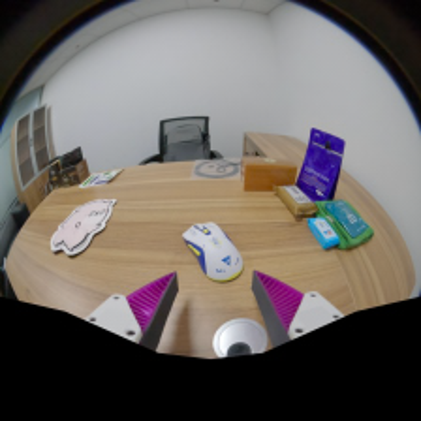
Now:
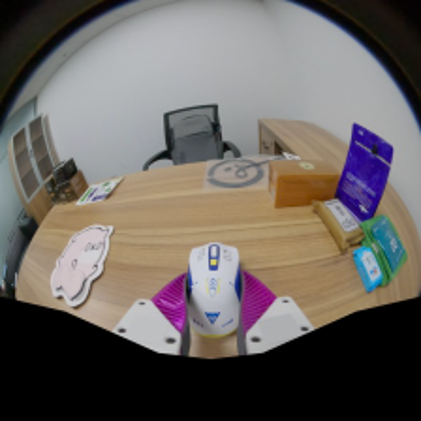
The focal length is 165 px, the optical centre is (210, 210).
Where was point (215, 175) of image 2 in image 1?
[200, 170]
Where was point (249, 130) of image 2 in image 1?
[235, 142]
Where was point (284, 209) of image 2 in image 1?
[251, 192]
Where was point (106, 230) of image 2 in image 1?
[109, 201]
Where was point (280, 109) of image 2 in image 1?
[267, 125]
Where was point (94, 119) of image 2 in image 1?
[95, 118]
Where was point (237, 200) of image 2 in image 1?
[216, 185]
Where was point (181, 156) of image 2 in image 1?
[172, 159]
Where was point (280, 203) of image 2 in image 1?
[248, 187]
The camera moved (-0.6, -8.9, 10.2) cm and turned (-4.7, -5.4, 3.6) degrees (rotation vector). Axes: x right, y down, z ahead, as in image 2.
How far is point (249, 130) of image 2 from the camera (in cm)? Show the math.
Match in image 1: (235, 142)
Lens distortion: too large to triangulate
Estimated depth ~ 139.0 cm
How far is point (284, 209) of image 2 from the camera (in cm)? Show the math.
Match in image 1: (251, 192)
Lens distortion: too large to triangulate
Estimated depth ~ 30.9 cm
